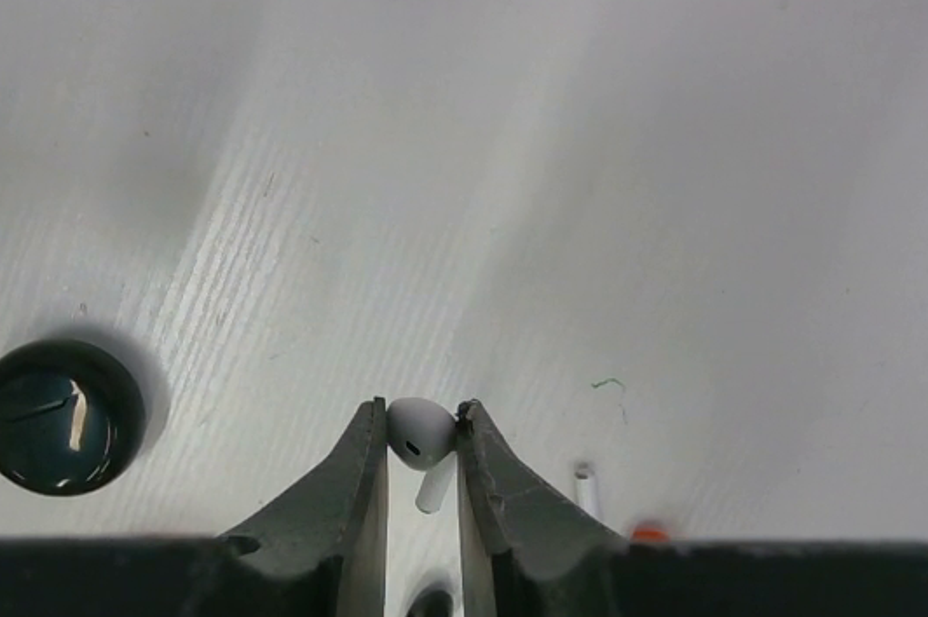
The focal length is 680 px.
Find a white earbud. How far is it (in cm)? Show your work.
Location: (421, 427)
Opposite edges: (421, 398), (421, 469)
Span in the image = 469 − 398 = 71 px
Actual span ≈ 1.5 cm
Distance from the camera = focal length × actual span ÷ span in the image = 680 × 1.5 ÷ 71 = 14.4 cm
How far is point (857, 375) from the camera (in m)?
0.22
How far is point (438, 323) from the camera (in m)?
0.21
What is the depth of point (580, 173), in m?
0.21
